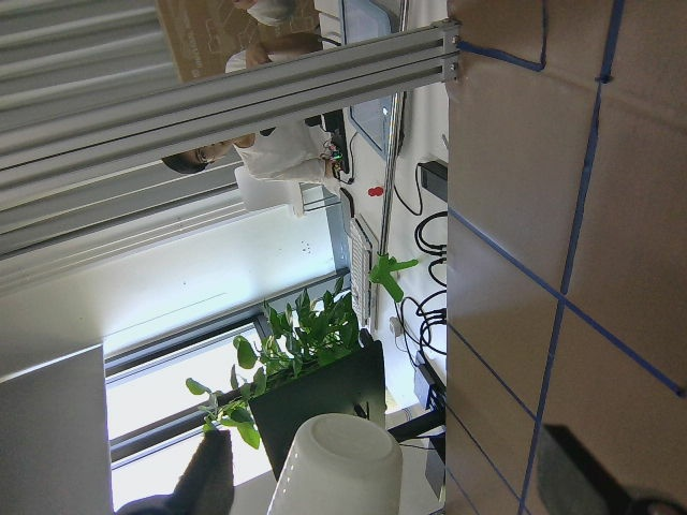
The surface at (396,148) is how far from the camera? Around 0.903 metres
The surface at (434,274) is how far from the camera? Around 0.981 metres
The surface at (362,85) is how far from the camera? Around 0.561 metres
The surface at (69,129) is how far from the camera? Around 0.467 metres
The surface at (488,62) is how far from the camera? Around 0.559 metres
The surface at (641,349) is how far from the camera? Around 0.494 metres
